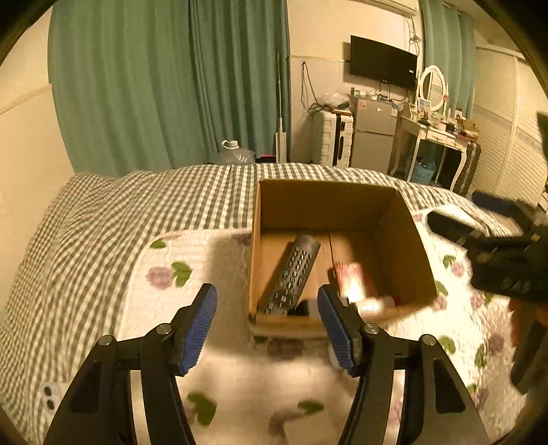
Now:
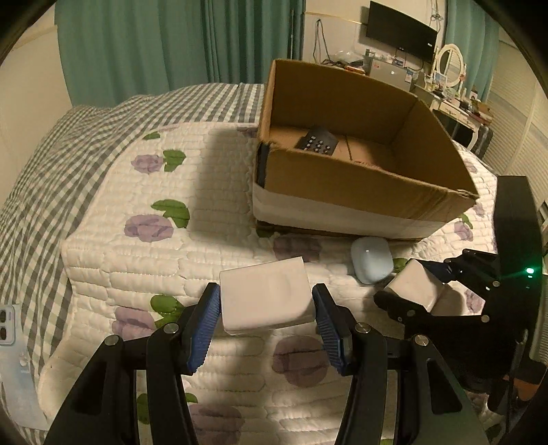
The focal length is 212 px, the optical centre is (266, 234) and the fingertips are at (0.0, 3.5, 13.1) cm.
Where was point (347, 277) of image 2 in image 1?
[322, 367]
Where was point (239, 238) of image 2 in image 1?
[241, 346]
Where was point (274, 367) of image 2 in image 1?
[270, 431]
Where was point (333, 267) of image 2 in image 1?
[312, 360]
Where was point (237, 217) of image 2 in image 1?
[239, 328]
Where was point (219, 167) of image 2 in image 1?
[221, 281]
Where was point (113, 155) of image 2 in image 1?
[128, 265]
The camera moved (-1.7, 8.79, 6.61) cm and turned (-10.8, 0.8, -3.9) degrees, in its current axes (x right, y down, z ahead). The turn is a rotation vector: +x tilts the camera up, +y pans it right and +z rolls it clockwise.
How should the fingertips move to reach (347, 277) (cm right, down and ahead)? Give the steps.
Match in image 1: (322, 367)
Lens distortion: too large to triangulate
Depth ≈ 18.8 cm
Right of the camera ≈ 7.7 cm
Down from the camera ≈ 4.1 cm
From the fingertips = (right, down, depth) - fingertips = (7.7, 4.1, 18.8) - (0.0, 3.5, 13.1) = (7.7, 0.6, 5.7) cm
Between the fingers? no
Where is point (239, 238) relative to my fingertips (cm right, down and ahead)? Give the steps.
Match in image 1: (241, 346)
Lens distortion: too large to triangulate
Depth ≈ 19.3 cm
Right of the camera = (x - centre x) · depth / focal length = (239 - 266) · 19.3 / 212 = -2.5 cm
Down from the camera = (y - centre y) · depth / focal length = (238 - 234) · 19.3 / 212 = 0.4 cm
From the fingertips = (right, down, depth) - fingertips = (-2.5, 0.4, 19.3) - (0.0, 3.5, 13.1) = (-2.5, -3.1, 6.2) cm
Between the fingers? no
